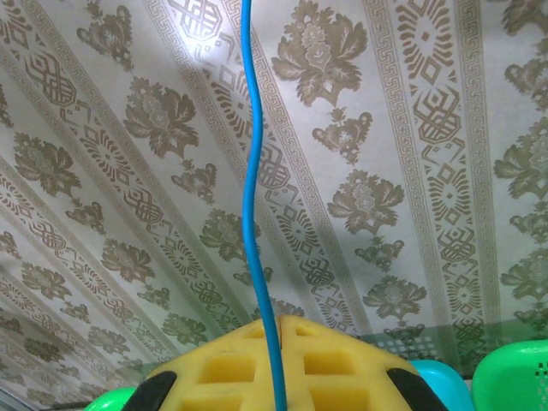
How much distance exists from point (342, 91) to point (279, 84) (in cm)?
4.8

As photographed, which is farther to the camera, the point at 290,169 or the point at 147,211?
the point at 147,211

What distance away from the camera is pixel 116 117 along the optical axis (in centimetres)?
28.7

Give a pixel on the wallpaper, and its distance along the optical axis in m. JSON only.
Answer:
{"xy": [411, 128], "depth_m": 0.261}

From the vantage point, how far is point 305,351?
7.2 centimetres

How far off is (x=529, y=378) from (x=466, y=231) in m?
0.177

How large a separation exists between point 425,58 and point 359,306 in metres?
0.271

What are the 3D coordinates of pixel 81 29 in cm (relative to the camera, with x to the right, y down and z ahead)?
(-14.6, -13.2, 24.8)

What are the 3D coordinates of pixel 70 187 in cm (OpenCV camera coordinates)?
(-21.0, -1.9, 33.8)

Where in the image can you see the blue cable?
(250, 171)

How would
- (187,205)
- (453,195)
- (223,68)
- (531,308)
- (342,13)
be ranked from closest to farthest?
(342,13) < (223,68) < (453,195) < (187,205) < (531,308)

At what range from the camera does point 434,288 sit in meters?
0.357

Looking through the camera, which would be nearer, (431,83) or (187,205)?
(431,83)

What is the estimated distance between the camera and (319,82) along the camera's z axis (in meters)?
0.249

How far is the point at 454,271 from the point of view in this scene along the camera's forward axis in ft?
1.116

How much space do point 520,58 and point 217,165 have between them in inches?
9.49

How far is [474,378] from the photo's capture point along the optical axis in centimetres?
33.3

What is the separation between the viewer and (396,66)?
0.236m

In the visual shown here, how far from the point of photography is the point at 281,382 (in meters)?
0.064
